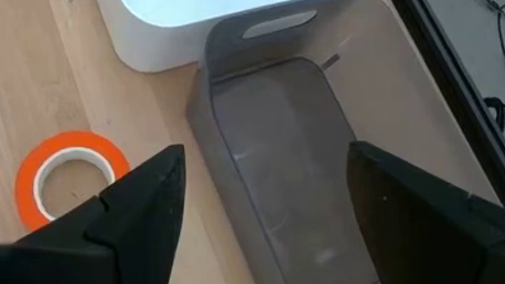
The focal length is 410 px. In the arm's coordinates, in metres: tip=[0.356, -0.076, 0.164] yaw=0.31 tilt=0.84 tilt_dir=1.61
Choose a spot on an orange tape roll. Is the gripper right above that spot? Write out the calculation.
Orange tape roll: at (71, 173)
Spot straight below the gripper: (162, 229)
Error right in the picture ~ -0.058 m
Error up in the picture ~ 0.029 m
Picture right, in the arm's axes = (cos(yaw), sin(yaw)) = (cos(0.31), sin(0.31)) = (0.952, 0.305)
Picture up, in the arm's axes = (-sin(yaw), cos(yaw)) = (-0.305, 0.952)
Move = error right * picture right + error up * picture up = -0.058 * (0.952, 0.305) + 0.029 * (-0.305, 0.952) = (-0.064, 0.010) m
Goal = tip + move = (0.356, -0.076) + (-0.064, 0.010) = (0.292, -0.066) m
Length of the move = sqrt((-0.064)**2 + 0.010**2) = 0.065 m
Lined up (within 0.02 m)? 0.065 >= 0.02, so no
